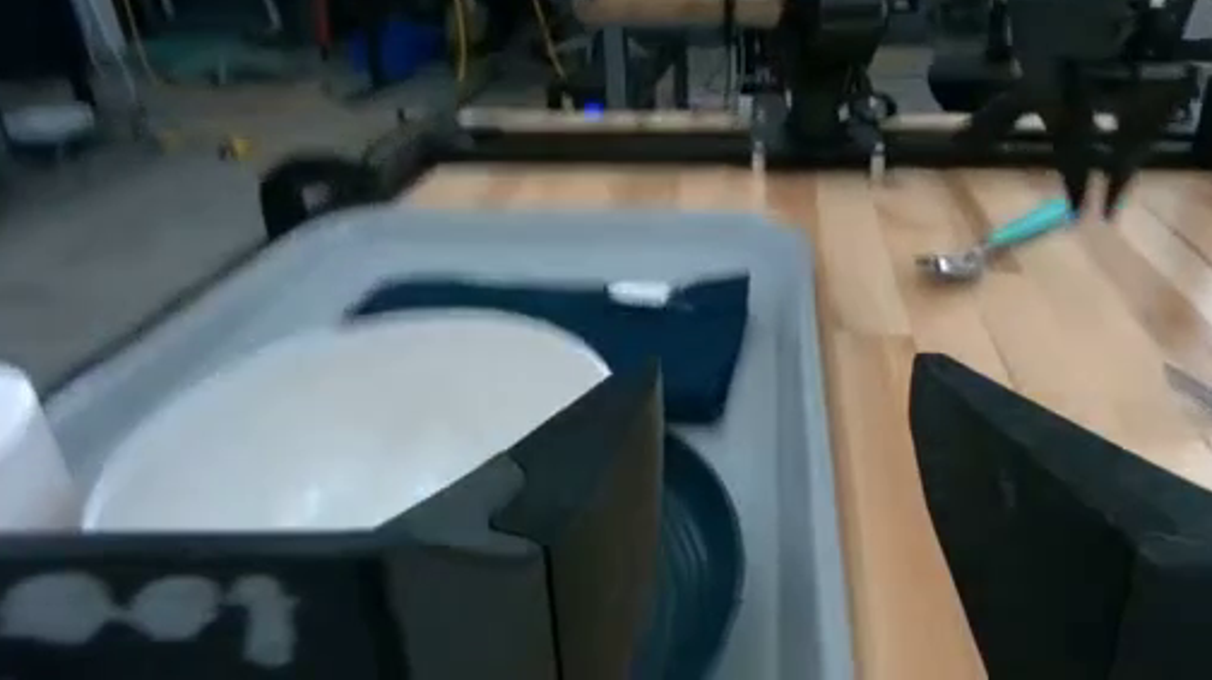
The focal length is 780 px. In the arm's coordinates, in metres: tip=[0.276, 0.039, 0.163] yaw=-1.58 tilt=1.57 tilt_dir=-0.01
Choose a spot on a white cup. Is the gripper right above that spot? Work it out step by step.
White cup: at (10, 479)
Spot straight below the gripper: below the image
Offset right in the image: about -0.219 m
Offset up in the image: about 0.090 m
Image right, in the arm's axes = (cos(yaw), sin(yaw)) = (cos(-1.58), sin(-1.58)) = (-0.009, -1.000)
Image up, in the arm's axes = (-sin(yaw), cos(yaw)) = (1.000, -0.009)
Move = offset right * image right + offset up * image up = -0.219 * (-0.009, -1.000) + 0.090 * (1.000, -0.009) = (0.092, 0.218) m
New position = tip + move = (0.276, 0.039) + (0.092, 0.218) = (0.368, 0.257) m
Length of the move = sqrt(0.092^2 + 0.218^2) = 0.237 m
Lined up (within 0.02 m)? 0.237 >= 0.02, so no
